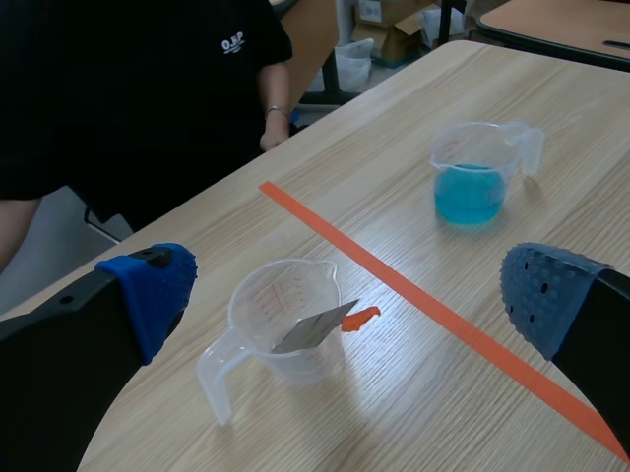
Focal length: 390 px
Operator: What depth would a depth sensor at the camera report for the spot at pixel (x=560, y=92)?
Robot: 59.3 centimeters
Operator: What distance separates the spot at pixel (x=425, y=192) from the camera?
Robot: 49.6 centimeters
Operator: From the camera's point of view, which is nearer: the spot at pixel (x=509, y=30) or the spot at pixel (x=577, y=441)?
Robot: the spot at pixel (x=577, y=441)
